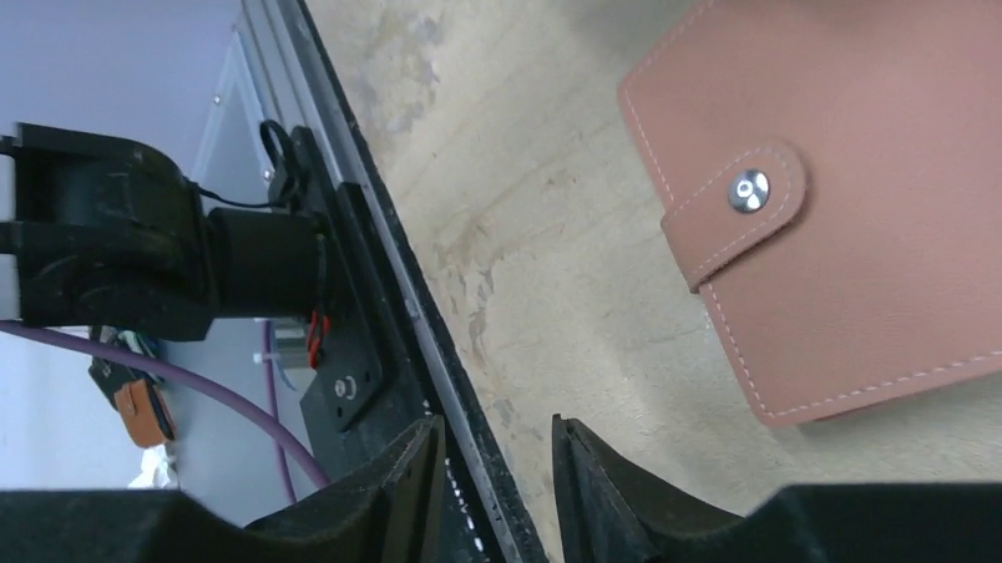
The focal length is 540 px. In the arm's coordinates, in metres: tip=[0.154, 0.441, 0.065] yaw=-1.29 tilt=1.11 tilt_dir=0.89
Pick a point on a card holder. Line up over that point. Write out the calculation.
Card holder: pixel (794, 229)
Spot straight below the gripper: (621, 419)
Error right in the image ≈ 0.066 m
Error up in the image ≈ 0.051 m
Image right, in the arm's axes = (cos(yaw), sin(yaw)) = (cos(-1.29), sin(-1.29)) = (0.277, -0.961)
Image up, in the arm's axes = (-sin(yaw), cos(yaw)) = (0.961, 0.277)
Move = error right · image right + error up · image up = 0.066 · (0.277, -0.961) + 0.051 · (0.961, 0.277) = (0.067, -0.049) m
Goal = tip + move = (0.154, 0.441) + (0.067, -0.049) = (0.221, 0.392) m
Distance to move = √(0.067² + (-0.049)²) = 0.083 m
Lined up before the move (within 0.02 m)? 0.083 ≥ 0.02, so no
